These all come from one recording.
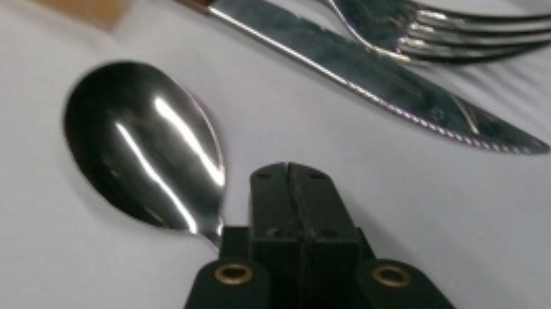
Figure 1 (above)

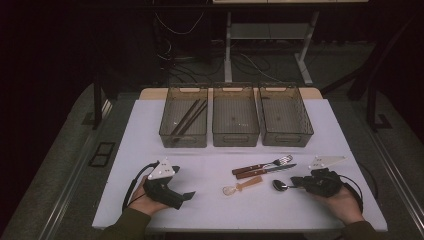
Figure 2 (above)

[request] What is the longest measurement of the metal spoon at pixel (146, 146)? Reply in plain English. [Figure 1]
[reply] A ruler laid along the metal spoon at pixel (146, 146) would read about 0.050 metres.
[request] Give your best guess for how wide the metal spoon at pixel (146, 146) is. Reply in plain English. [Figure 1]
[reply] The real width of the metal spoon at pixel (146, 146) is roughly 0.035 metres.
